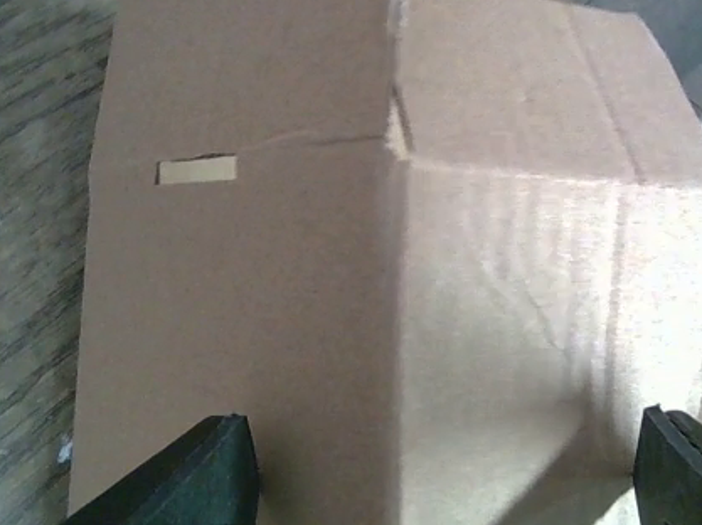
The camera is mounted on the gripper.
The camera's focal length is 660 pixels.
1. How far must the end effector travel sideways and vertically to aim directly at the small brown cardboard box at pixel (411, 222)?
left: 0.2 in; up: 1.4 in
